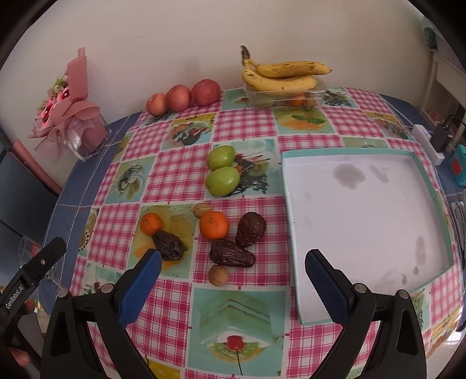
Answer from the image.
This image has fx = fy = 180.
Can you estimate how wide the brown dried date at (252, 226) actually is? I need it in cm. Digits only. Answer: 3.2
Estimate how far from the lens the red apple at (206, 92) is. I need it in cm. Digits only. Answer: 38.5
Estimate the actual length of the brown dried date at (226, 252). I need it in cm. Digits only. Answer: 5.2
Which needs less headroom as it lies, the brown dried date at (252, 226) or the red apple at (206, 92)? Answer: brown dried date
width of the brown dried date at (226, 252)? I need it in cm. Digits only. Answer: 2.8
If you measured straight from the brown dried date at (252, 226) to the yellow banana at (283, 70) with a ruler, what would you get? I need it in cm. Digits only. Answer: 34.4
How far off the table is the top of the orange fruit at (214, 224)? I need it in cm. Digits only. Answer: 3.0
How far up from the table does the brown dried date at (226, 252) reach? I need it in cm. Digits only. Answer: 3.1
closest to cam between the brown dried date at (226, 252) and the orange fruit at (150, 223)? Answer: brown dried date
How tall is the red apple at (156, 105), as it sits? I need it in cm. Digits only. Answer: 5.4
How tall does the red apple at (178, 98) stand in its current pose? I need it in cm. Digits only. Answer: 6.2
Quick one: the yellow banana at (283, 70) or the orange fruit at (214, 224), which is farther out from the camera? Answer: yellow banana
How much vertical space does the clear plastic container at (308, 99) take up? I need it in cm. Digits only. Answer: 5.8
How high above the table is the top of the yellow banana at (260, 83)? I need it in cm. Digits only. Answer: 8.3
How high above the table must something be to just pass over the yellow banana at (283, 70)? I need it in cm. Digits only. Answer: 9.2
